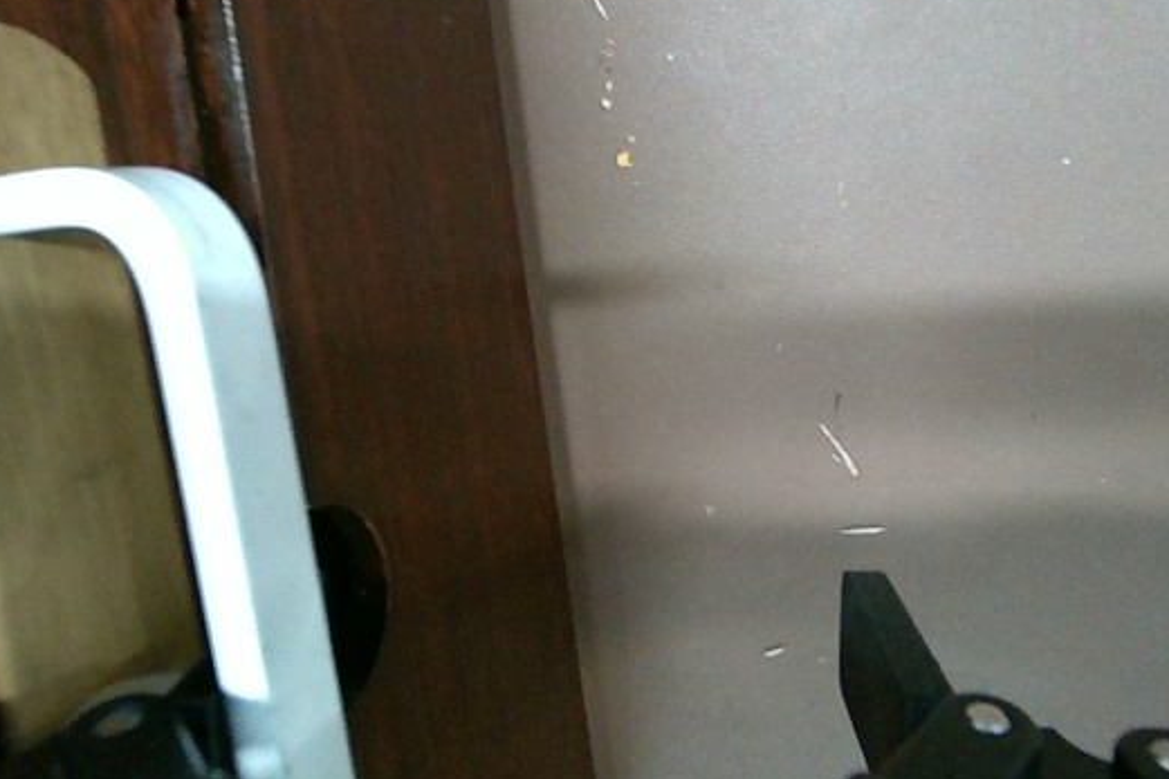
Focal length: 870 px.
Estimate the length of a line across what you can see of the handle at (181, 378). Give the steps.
True size ≈ 7.8 cm
Endpoints: (81, 169), (343, 716)
Size in the image = sqrt((343 - 81)^2 + (716 - 169)^2) = 607 px
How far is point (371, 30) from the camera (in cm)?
18.5
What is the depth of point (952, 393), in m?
0.229
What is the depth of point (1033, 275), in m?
0.218
